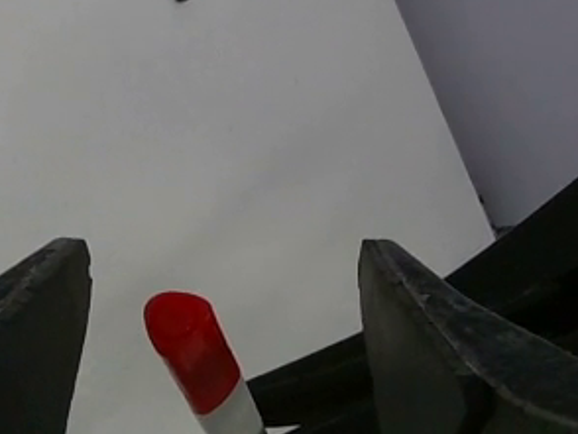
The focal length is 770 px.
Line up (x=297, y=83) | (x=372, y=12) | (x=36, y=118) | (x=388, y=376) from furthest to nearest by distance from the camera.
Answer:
(x=372, y=12), (x=297, y=83), (x=36, y=118), (x=388, y=376)

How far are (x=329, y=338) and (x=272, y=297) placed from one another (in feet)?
0.210

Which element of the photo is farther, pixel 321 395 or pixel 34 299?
pixel 321 395

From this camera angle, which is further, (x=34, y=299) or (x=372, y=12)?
(x=372, y=12)

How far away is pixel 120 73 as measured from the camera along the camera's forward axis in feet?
1.486

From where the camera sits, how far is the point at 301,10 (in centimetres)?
60.4

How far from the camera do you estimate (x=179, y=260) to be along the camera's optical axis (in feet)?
1.516

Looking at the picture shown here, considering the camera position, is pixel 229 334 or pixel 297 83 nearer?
pixel 229 334

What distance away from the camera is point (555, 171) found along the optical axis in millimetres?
764

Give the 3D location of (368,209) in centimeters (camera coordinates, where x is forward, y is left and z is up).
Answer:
(62.4, -6.3, 0.7)

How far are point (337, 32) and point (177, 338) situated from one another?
52.9cm

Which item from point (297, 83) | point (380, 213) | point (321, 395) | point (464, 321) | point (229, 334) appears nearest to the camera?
point (464, 321)

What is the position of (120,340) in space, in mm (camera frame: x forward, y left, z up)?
(421, 92, -67)

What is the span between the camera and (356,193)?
2.021 ft

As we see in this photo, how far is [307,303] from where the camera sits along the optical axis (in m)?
0.546

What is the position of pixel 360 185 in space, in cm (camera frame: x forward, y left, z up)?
(62.0, -5.7, 2.6)

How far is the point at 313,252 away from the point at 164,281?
0.468ft

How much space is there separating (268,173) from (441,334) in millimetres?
446

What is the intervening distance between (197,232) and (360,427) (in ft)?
1.023

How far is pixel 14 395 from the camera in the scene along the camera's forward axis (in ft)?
0.339

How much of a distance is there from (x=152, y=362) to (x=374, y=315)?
12.55 inches

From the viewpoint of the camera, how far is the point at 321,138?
59.2cm

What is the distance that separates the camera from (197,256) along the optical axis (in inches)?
18.66
